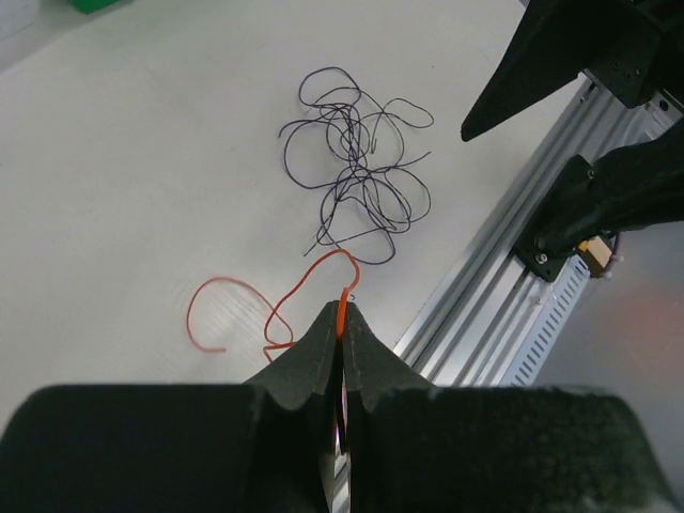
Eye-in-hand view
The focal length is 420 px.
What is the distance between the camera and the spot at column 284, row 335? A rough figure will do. Approximately 16 inches.
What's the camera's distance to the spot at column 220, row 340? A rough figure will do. That's 16 inches.
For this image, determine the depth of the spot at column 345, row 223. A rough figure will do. About 18 inches.
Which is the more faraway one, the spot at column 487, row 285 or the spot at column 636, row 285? Looks like the spot at column 636, row 285.
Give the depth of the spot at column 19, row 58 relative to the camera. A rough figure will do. It's about 15 inches away.
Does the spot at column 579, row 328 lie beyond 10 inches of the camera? Yes.
